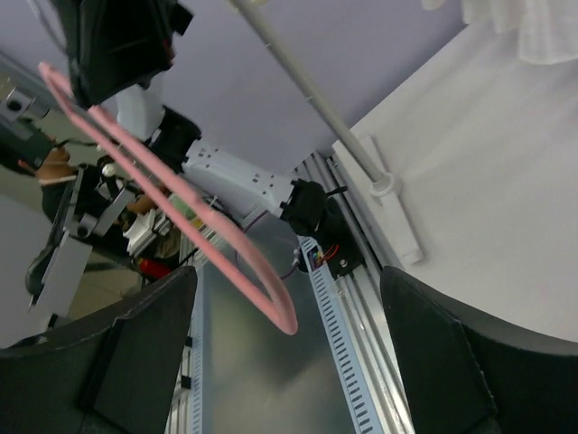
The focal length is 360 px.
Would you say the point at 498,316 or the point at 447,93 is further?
the point at 447,93

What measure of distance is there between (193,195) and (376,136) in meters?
0.692

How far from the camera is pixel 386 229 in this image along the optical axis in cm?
64.5

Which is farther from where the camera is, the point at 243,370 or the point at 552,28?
the point at 243,370

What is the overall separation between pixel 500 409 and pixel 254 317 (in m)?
0.740

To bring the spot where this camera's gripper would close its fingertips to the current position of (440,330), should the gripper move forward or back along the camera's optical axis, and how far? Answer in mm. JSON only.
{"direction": "back", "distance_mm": 65}

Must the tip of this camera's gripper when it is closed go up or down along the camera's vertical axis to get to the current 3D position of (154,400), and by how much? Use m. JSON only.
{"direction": "down", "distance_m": 0.030}

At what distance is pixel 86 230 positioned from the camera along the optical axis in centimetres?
86.4

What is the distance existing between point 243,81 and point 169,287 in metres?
0.780

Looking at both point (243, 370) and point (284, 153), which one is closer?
point (243, 370)

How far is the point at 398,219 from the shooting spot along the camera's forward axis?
1.990 ft

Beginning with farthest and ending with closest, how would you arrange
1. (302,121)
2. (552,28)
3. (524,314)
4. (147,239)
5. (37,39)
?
(147,239) > (302,121) > (37,39) > (524,314) > (552,28)

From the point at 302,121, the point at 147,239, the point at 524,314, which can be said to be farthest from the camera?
the point at 147,239

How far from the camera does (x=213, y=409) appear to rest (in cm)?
71.1

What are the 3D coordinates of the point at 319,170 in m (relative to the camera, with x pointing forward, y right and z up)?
(0.892, 0.067, 0.127)

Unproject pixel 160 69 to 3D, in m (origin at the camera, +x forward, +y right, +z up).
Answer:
(0.263, -0.099, 0.114)

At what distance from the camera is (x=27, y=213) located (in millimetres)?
2397

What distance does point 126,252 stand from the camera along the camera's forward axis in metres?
1.602

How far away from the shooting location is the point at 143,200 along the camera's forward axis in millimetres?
1515

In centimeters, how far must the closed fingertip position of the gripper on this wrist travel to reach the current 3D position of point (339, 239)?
55.2

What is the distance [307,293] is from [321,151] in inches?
16.65

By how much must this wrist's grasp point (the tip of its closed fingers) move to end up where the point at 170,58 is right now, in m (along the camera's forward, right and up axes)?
(0.121, -0.092, 0.144)

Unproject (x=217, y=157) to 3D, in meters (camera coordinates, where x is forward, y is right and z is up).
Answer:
(0.617, -0.131, 0.110)

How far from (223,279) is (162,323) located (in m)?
0.861

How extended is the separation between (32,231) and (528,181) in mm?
2783

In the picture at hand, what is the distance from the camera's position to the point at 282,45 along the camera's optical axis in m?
0.484

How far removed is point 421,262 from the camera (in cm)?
55.8
